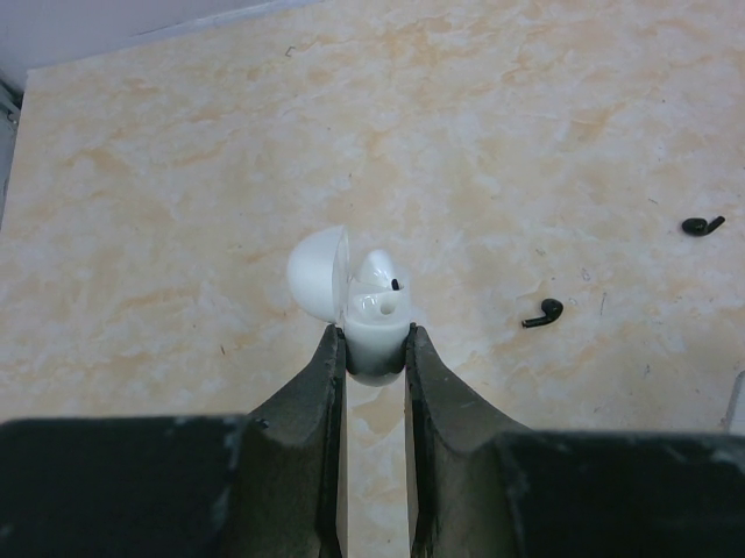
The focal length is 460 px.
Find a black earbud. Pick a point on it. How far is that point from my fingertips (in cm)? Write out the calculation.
Where the fingertips would meet: at (381, 338), depth: about 14.9 cm
Black earbud: at (696, 227), depth: about 34.9 cm
Ahead = object depth - fingertip depth = 34.9 - 14.9 = 20.0 cm
Right of the fingertips: about 24.6 cm
Down from the fingertips: about -6.0 cm
Total distance = sqrt(ahead^2 + right^2 + down^2) = sqrt(20.0^2 + 24.6^2 + (-6.0)^2) = 32.3 cm
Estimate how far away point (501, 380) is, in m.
0.327
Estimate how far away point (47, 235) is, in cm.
42.4
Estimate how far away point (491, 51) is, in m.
0.456
